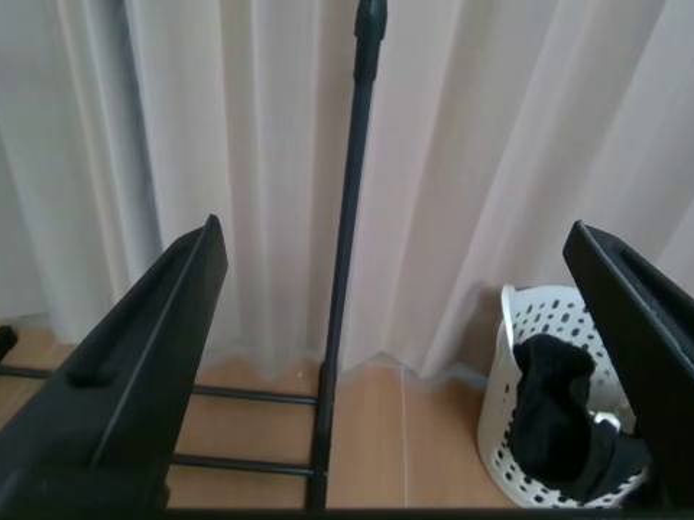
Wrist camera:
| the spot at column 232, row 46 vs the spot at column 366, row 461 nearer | The spot at column 232, row 46 |
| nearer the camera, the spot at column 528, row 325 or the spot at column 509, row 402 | The spot at column 509, row 402 |
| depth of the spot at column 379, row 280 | 39in |
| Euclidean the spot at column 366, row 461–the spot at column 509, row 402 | 13in |
